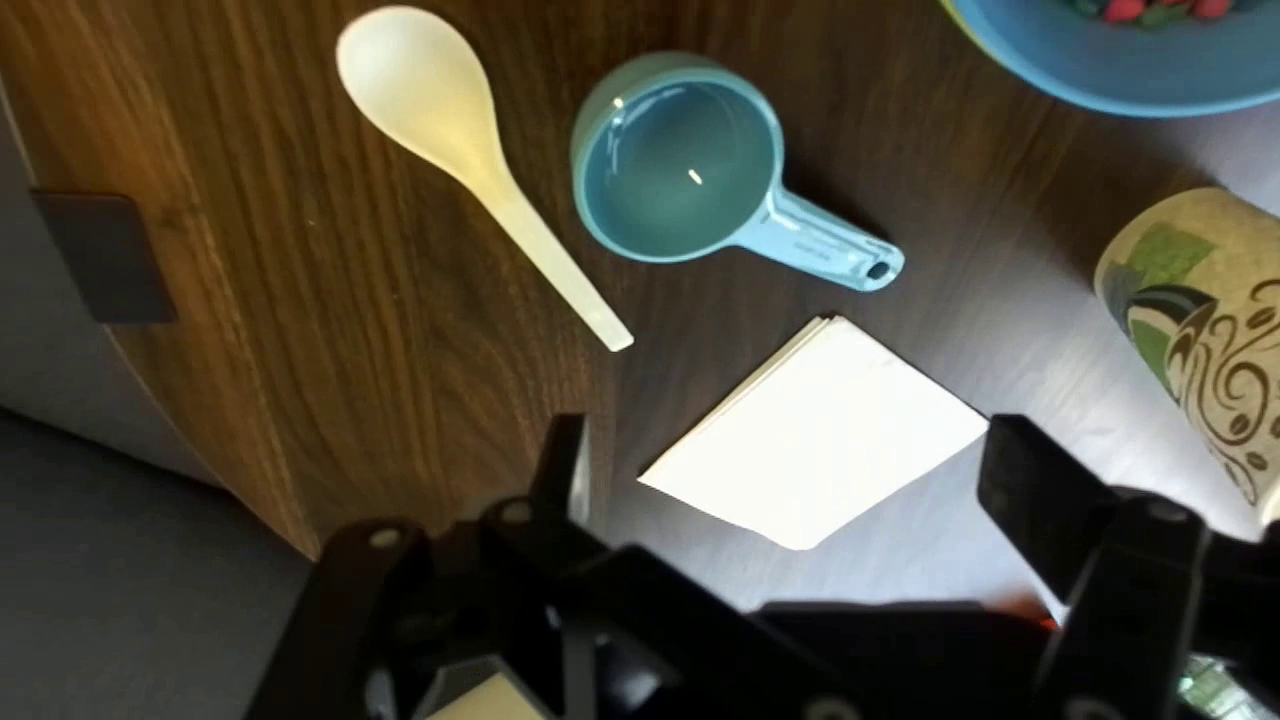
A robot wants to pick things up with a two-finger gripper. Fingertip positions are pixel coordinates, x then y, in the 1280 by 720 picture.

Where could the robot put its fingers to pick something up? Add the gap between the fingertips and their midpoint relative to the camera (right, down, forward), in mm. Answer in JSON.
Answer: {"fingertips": [[544, 185], [795, 85]], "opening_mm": 83, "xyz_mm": [7, -70, 228]}

